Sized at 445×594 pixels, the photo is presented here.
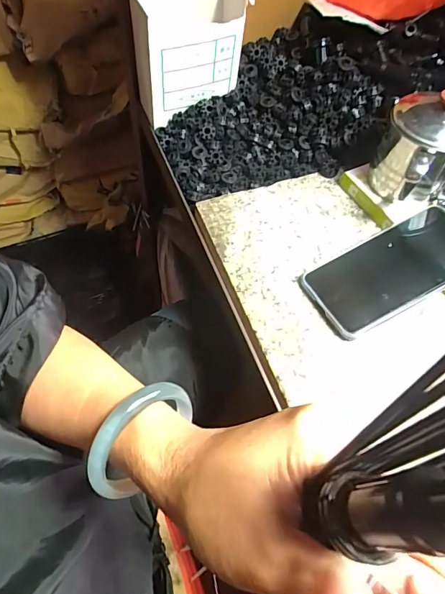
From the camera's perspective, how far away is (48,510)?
25.8cm

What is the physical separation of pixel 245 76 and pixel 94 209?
89.0 cm

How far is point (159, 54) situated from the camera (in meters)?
0.421

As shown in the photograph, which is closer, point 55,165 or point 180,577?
point 180,577

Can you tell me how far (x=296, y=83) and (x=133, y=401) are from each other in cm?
46.1

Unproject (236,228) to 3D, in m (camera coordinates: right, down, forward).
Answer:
(0.014, -0.075, 0.422)

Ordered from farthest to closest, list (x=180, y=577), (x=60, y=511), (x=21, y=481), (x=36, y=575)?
(x=180, y=577) → (x=60, y=511) → (x=21, y=481) → (x=36, y=575)

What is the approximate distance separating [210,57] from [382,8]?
8.71 inches

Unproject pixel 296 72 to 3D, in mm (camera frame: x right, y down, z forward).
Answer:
(95, -291, 504)

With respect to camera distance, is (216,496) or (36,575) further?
(36,575)

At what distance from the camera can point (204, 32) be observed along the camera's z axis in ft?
1.387

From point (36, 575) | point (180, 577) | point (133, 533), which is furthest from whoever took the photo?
point (180, 577)

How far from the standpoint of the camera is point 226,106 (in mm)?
485

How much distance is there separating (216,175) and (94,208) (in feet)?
3.013

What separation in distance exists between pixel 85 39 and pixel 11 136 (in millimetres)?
315

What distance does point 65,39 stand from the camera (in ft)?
2.481

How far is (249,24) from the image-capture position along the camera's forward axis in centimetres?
51.9

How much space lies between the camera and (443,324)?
0.378 m

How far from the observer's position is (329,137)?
0.468m

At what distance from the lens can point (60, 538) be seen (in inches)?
9.69

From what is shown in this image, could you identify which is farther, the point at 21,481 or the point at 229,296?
the point at 229,296

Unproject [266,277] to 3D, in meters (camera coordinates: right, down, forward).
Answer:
(0.041, -0.021, 0.393)

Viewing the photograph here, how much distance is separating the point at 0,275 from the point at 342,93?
0.431 m
